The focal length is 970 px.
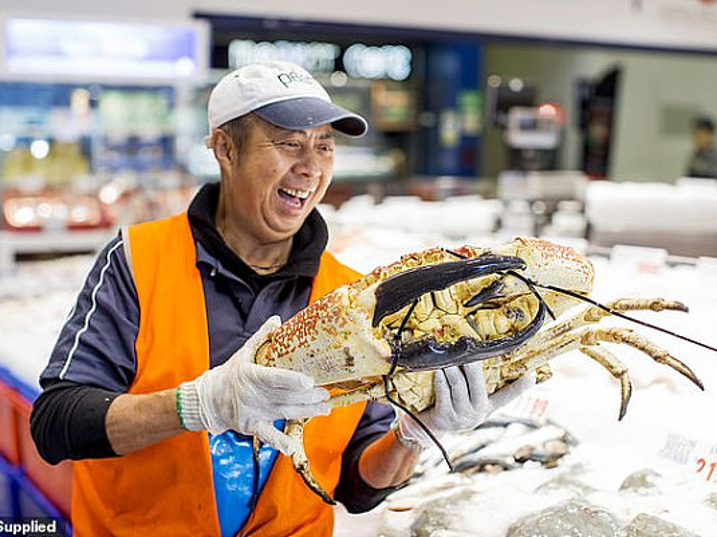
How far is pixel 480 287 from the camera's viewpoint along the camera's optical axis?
58.6 inches

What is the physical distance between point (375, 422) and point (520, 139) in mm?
4142

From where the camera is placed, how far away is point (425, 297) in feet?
4.89

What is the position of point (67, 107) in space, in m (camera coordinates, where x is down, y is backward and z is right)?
(-1.11, -6.79, -2.02)

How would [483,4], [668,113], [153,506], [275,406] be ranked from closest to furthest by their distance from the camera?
[275,406]
[153,506]
[483,4]
[668,113]

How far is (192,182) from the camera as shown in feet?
21.8

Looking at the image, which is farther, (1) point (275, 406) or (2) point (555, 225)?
(2) point (555, 225)

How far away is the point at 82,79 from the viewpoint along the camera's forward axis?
621 cm

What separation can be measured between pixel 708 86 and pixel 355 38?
17.9ft

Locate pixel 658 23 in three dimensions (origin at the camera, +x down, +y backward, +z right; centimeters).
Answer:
(-245, -968, 300)

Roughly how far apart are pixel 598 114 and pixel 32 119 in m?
5.41

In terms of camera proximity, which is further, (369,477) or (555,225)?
(555,225)

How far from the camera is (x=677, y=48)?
990 centimetres

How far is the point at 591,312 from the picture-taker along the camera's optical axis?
1571 millimetres

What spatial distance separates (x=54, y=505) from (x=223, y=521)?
1.15 m

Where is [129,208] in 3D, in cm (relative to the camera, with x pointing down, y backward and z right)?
(-35, -560, -131)

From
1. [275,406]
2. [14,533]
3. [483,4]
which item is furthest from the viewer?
[483,4]

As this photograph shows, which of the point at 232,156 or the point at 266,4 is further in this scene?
the point at 266,4

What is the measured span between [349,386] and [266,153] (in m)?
0.54

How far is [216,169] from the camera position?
8.72m

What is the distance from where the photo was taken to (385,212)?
184 inches

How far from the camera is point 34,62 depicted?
6.07 m

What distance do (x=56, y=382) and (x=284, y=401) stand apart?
544 mm
